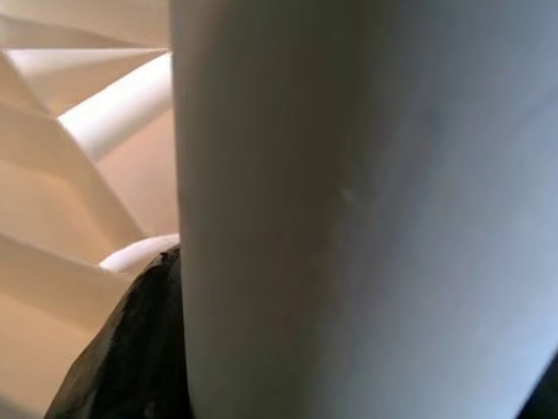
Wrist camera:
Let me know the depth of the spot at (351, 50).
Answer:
Approximately 40 mm.
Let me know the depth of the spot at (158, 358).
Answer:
Approximately 63 mm.
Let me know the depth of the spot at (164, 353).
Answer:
Approximately 63 mm.
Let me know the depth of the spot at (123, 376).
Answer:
Approximately 61 mm.
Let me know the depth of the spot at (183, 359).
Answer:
Approximately 62 mm.
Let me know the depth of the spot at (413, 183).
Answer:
Approximately 44 mm.
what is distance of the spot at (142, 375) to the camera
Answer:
Approximately 61 mm.
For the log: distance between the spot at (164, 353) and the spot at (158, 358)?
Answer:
Approximately 1 mm.
